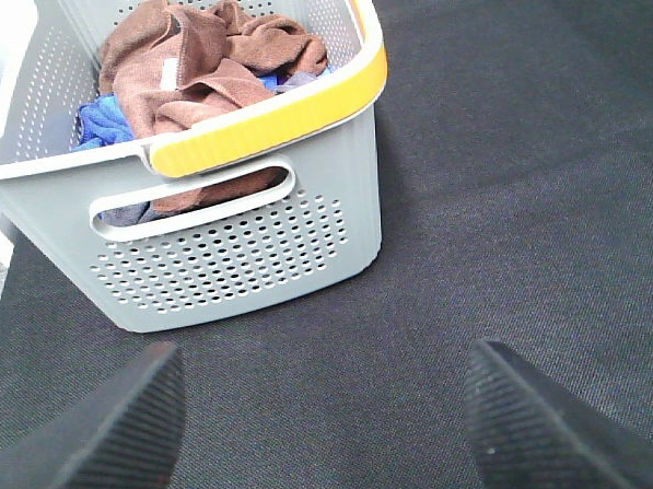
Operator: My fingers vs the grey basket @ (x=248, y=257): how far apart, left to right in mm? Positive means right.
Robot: -47
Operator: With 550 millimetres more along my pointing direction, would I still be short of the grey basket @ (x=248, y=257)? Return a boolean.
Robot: False
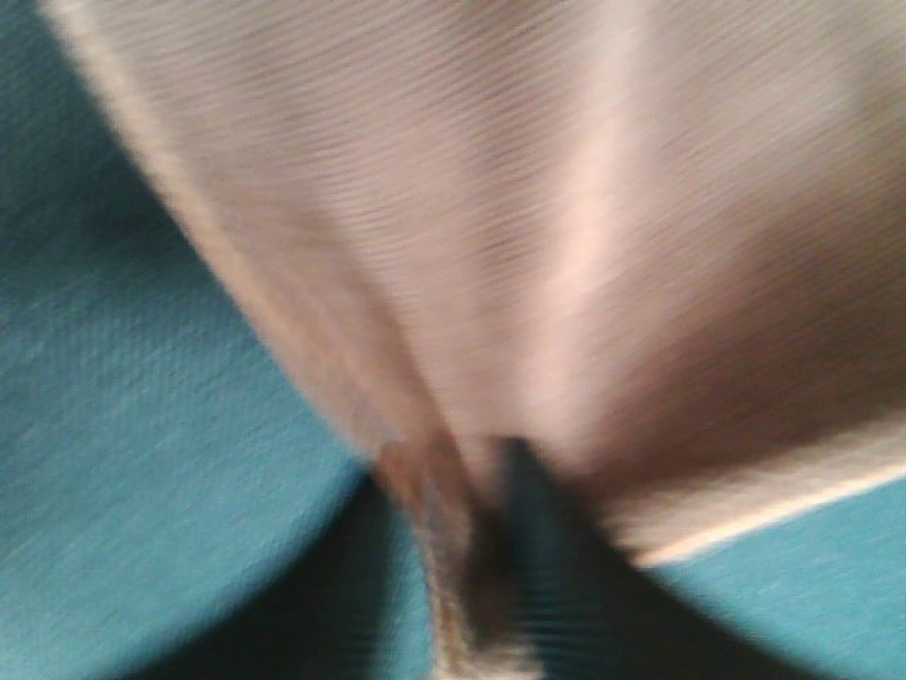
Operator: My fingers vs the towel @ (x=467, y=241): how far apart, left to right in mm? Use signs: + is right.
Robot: +3
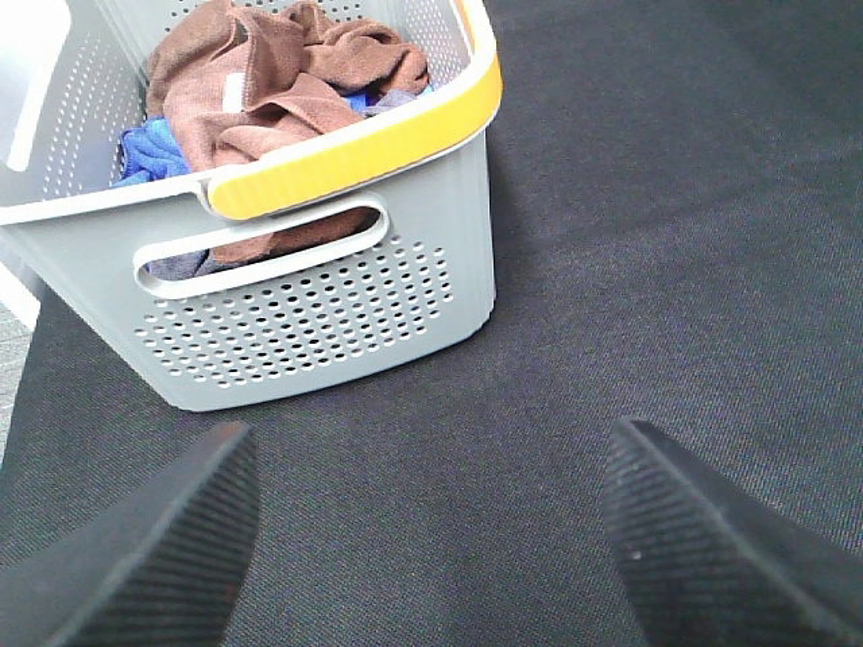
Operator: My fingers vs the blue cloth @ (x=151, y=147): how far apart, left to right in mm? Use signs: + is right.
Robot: -195
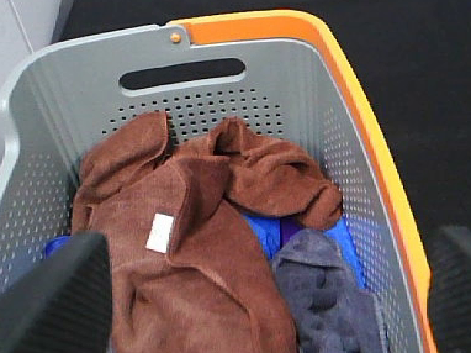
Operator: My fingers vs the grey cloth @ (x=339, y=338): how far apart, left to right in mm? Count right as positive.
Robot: +49
